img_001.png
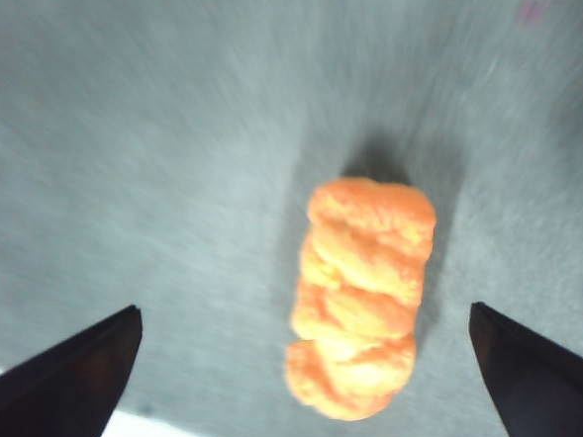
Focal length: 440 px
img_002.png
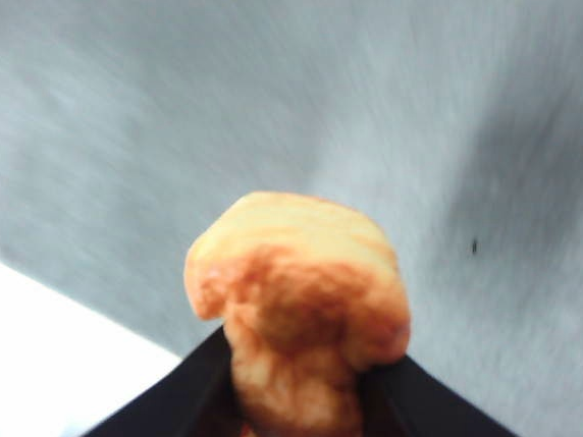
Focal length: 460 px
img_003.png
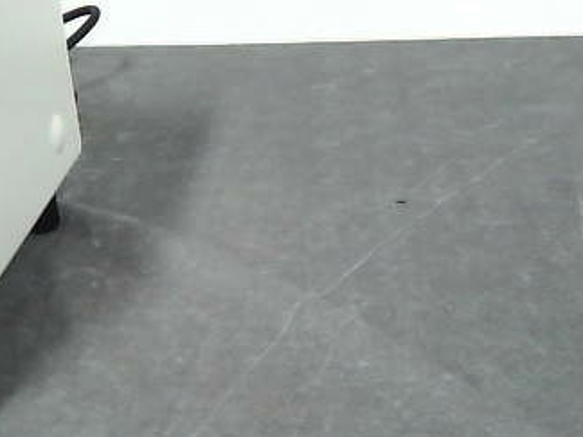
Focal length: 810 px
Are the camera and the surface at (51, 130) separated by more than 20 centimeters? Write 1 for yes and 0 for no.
1

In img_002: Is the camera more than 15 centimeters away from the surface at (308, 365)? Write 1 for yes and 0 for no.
0

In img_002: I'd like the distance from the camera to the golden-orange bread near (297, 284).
8.0 centimeters.

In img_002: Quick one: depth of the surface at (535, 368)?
23.3 centimeters.

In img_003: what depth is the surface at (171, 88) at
60.2 centimeters.

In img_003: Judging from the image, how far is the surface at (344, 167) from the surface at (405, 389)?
19.6 centimeters.

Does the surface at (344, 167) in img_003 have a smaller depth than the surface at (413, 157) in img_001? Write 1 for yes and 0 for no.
0

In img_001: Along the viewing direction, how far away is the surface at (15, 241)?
28.3 centimeters.

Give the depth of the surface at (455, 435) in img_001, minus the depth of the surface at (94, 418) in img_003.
-6.6 centimeters.

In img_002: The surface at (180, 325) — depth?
31.9 centimeters.

